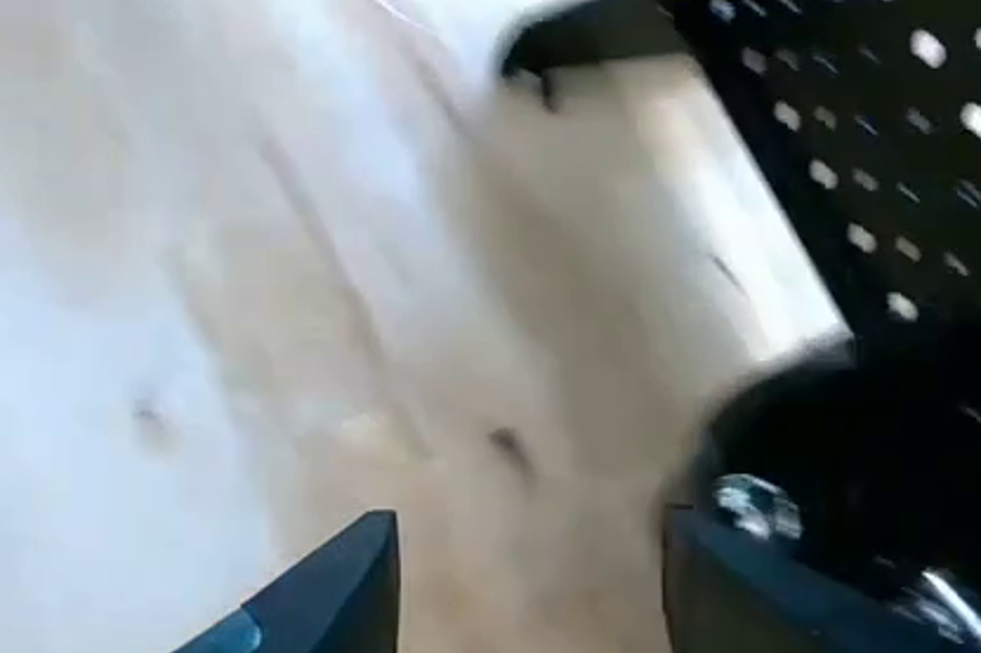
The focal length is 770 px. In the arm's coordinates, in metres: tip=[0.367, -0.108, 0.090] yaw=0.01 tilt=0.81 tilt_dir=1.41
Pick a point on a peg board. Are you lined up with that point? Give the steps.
Peg board: pixel (970, 126)
Going straight down, the gripper lands at: (435, 643)
Error right in the picture ≈ 0.125 m
Error up in the picture ≈ 0.122 m
Picture right, in the arm's axes = (cos(yaw), sin(yaw)) = (cos(0.01), sin(0.01)) = (1.000, 0.010)
Picture up, in the arm's axes = (-sin(yaw), cos(yaw)) = (-0.010, 1.000)
Move = error right * picture right + error up * picture up = 0.125 * (1.000, 0.010) + 0.122 * (-0.010, 1.000) = (0.124, 0.123) m
Goal = tip + move = (0.367, -0.108) + (0.124, 0.123) = (0.491, 0.015) m
Length of the move = sqrt(0.124^2 + 0.123^2) = 0.175 m
Lined up (within 0.02 m)? 0.175 >= 0.02, so no
